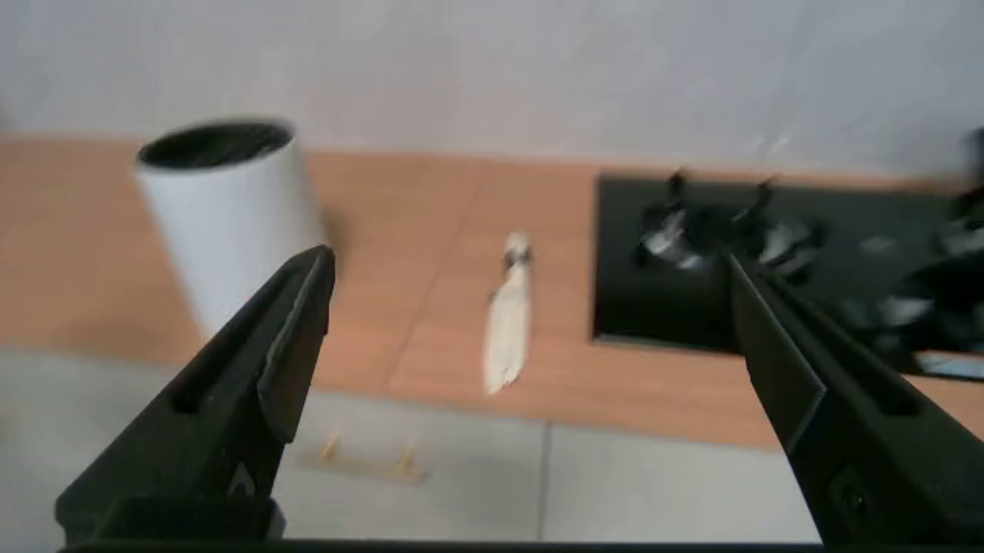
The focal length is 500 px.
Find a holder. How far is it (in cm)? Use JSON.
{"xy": [231, 215], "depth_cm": 44.6}
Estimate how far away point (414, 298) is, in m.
0.552
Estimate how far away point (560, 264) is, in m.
0.589
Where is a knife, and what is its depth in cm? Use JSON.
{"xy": [508, 314], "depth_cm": 50.8}
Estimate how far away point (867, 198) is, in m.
0.678
